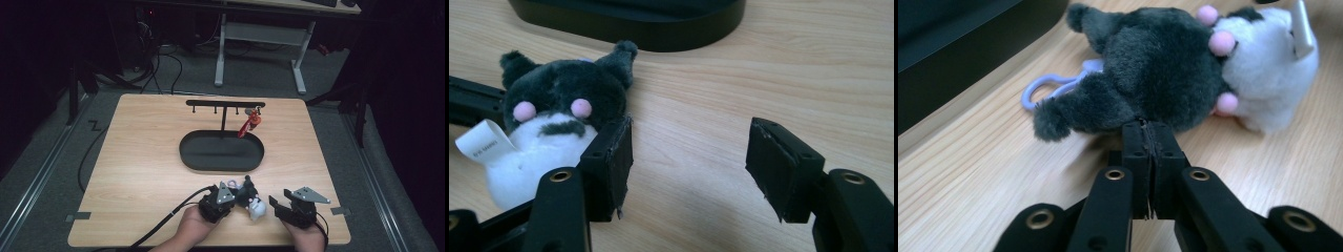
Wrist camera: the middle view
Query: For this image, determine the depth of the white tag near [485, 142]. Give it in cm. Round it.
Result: 9 centimetres
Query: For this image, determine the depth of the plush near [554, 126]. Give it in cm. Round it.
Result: 10 centimetres
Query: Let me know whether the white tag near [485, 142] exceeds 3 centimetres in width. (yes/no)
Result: No
